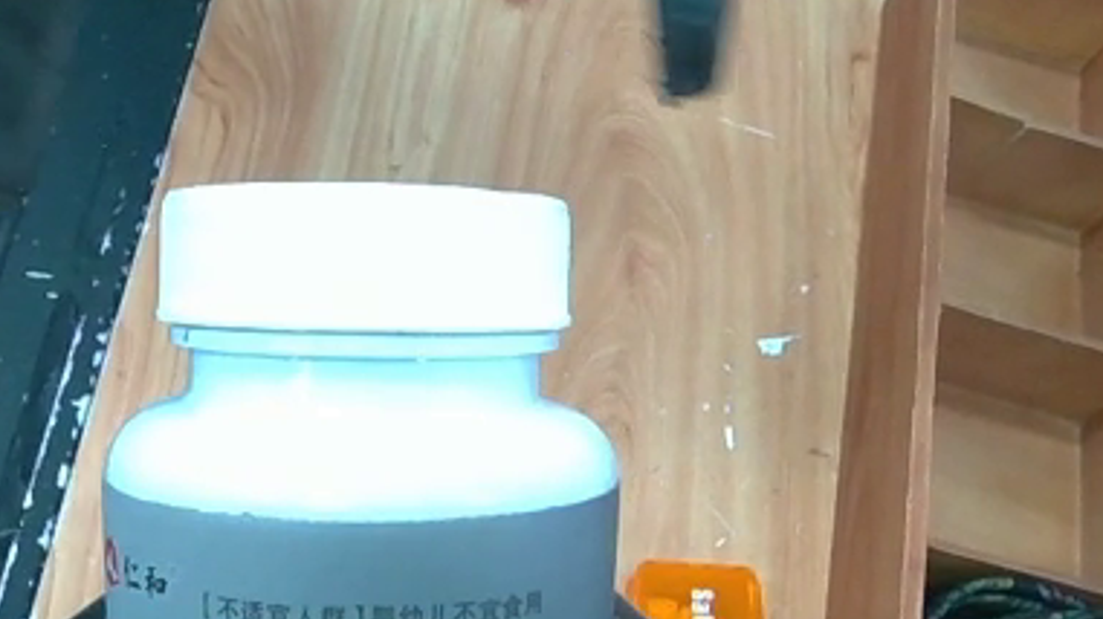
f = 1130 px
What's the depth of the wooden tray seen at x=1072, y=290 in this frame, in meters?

0.425 meters

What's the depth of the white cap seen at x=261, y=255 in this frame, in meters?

0.091 meters

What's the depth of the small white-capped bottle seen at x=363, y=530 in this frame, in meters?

0.087 meters

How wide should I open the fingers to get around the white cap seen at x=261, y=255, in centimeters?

1.2 centimeters

